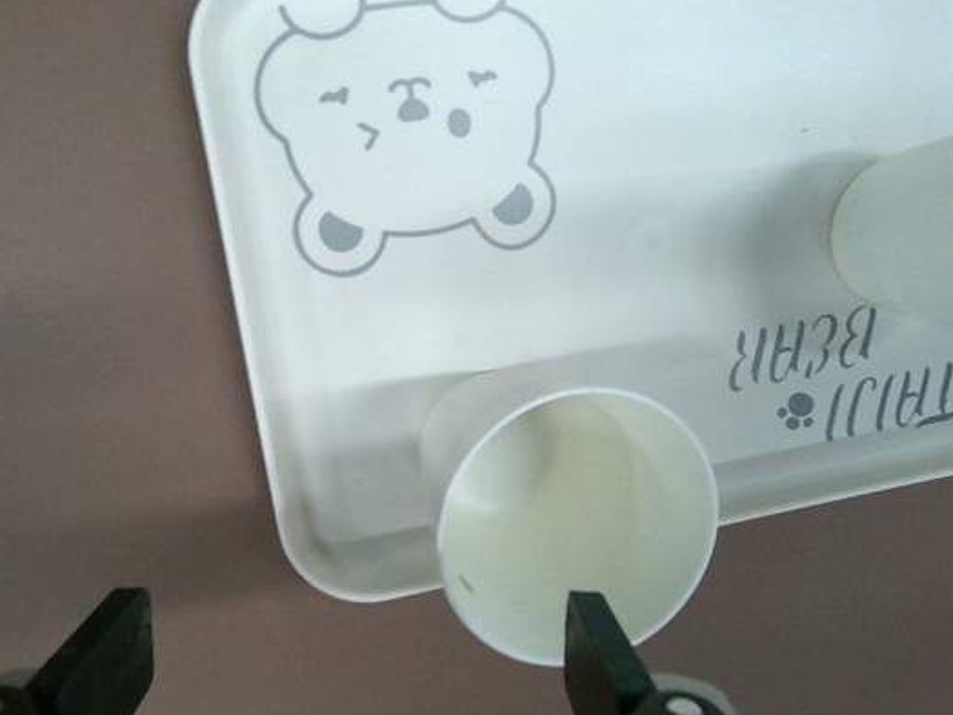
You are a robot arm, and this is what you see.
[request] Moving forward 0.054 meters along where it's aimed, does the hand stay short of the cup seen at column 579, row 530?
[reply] yes
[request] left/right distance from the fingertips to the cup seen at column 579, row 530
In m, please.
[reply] right by 0.072 meters
